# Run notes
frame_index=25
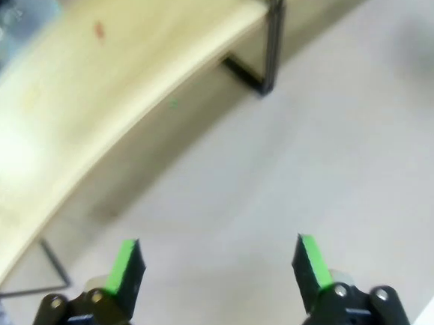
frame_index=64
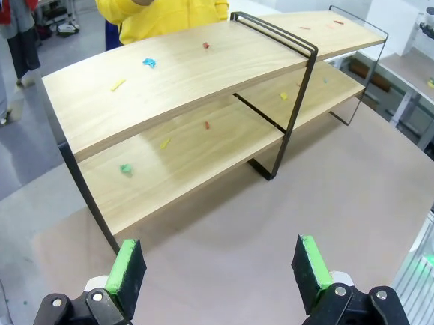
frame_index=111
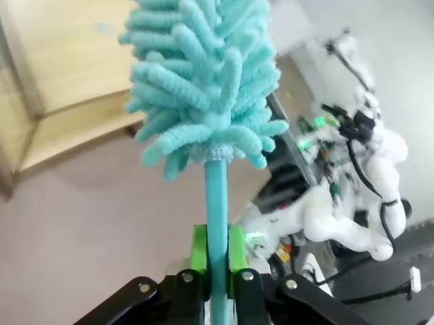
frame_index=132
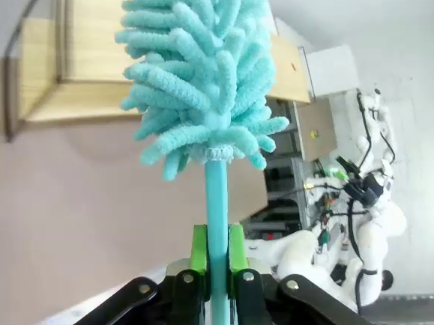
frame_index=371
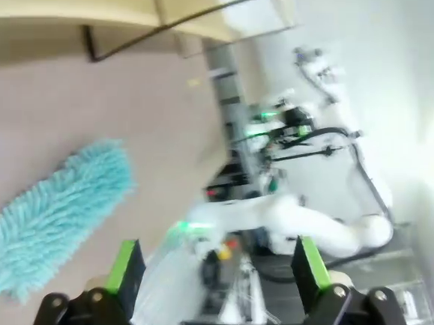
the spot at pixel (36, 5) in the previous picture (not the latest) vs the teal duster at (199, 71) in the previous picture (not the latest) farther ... the spot at pixel (36, 5) in the previous picture (not the latest)
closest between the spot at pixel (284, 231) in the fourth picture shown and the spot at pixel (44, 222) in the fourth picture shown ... the spot at pixel (44, 222) in the fourth picture shown
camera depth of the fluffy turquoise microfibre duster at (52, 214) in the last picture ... 13.1 in
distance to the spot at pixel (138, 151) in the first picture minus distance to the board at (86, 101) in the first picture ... 6.1 in
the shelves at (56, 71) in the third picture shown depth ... 10.5 in
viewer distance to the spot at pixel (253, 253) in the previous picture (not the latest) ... 42.4 in
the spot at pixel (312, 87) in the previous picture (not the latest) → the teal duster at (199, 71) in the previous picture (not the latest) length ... 98.1 in
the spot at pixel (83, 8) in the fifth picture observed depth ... 9.3 in
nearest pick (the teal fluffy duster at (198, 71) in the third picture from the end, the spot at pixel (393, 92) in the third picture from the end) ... the teal fluffy duster at (198, 71) in the third picture from the end
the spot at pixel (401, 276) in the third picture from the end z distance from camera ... 105.2 in
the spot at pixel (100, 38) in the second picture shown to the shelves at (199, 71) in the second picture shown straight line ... 135.6 in
